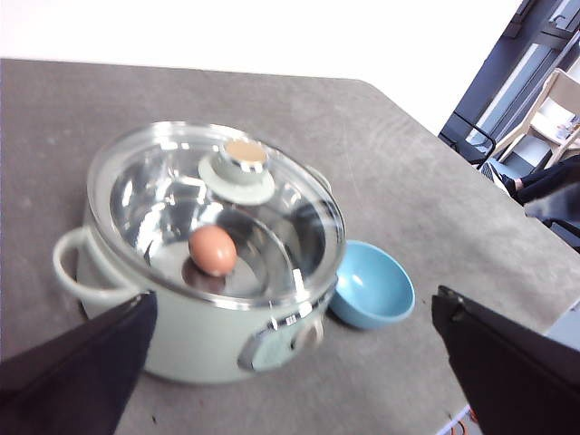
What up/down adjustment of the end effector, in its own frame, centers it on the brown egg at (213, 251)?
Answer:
Down by 0.103 metres
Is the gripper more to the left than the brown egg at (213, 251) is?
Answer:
No
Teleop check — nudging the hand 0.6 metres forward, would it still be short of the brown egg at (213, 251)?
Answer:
No
